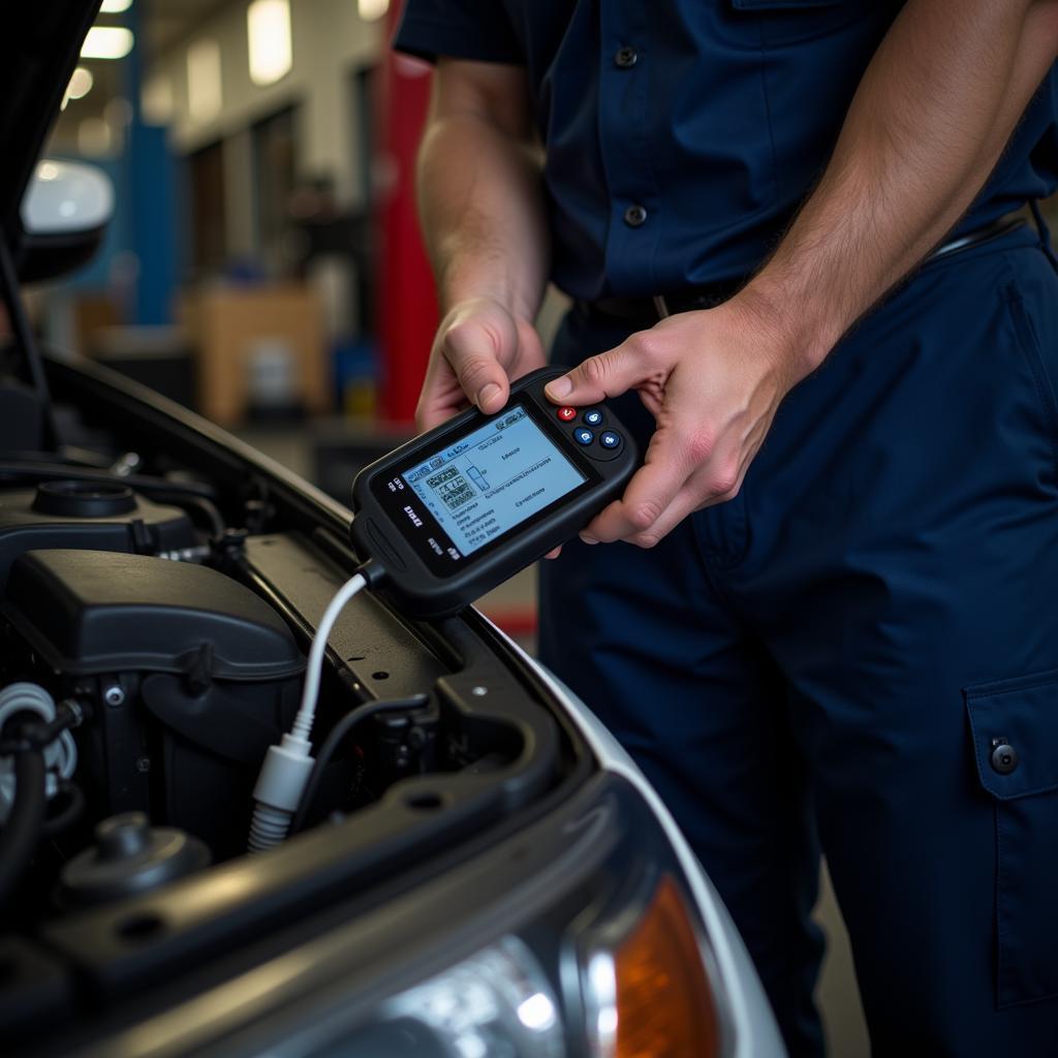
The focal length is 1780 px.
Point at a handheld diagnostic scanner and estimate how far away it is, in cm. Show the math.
Location: (486, 495)
Endpoints: (371, 561), (619, 422)
Size in pixels = sqrt((619 - 371)^2 + (561 - 422)^2) = 284 px
Physical size ≈ 16.5 cm
Depth = focal length * physical size / size in pixels = 1780 * 16.5 / 284 = 103.4 cm
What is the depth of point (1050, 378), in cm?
107.7
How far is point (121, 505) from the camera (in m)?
1.100
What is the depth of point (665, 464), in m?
1.004
